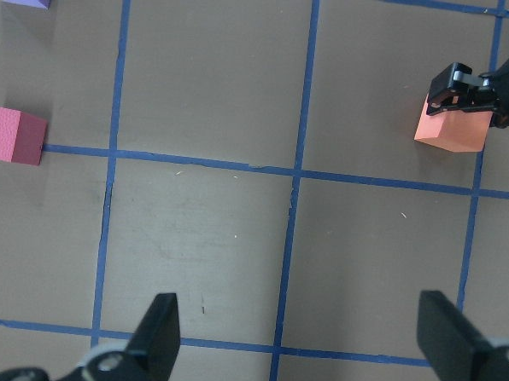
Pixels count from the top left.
Work out how far the gripper fingertips are from the pinkish-red block seen at (16, 131). Tell me briefly.
Around 0.434 meters to the pinkish-red block seen at (16, 131).

